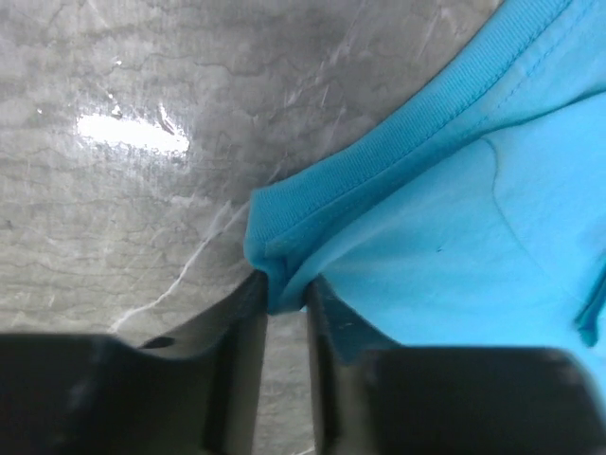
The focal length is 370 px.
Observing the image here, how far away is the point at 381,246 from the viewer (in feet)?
0.48

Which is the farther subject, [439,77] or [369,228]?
[369,228]

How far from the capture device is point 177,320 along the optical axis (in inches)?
3.51

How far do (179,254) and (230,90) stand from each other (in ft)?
0.21

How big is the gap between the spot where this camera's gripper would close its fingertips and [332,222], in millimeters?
30

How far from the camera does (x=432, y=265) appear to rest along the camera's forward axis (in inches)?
6.13

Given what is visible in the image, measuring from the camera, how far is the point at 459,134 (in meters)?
0.12

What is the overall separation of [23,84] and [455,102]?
0.13 m

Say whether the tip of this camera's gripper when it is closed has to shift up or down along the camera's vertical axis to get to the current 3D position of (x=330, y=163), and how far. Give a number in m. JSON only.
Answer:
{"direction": "up", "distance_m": 0.040}

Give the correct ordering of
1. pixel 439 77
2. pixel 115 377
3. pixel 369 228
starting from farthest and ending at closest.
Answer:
1. pixel 369 228
2. pixel 439 77
3. pixel 115 377

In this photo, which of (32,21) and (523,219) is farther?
(523,219)

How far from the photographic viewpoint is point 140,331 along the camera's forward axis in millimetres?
161

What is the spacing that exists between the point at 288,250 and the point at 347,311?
0.05 metres

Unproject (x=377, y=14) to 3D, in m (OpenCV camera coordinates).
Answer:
(0.021, -0.061, 0.104)

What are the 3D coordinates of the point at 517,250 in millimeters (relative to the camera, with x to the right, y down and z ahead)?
(93, 9, 158)

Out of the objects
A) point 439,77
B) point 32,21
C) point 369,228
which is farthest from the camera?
point 369,228

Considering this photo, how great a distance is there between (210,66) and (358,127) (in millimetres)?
49

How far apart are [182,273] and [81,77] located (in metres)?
0.07

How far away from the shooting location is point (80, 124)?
110mm

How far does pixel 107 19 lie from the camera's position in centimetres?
9.7

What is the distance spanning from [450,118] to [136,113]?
0.10m

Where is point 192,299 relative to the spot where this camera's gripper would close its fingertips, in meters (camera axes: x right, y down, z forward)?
(-0.040, 0.011, 0.005)

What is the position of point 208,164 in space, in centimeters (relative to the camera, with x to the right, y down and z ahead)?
(-3.1, -2.2, 12.3)

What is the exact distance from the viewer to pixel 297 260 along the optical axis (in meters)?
0.14

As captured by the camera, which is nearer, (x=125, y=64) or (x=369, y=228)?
(x=125, y=64)

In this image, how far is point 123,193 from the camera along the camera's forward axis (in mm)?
125

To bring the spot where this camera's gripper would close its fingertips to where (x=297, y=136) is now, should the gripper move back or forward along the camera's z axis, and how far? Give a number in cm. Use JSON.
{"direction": "back", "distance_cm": 2.8}
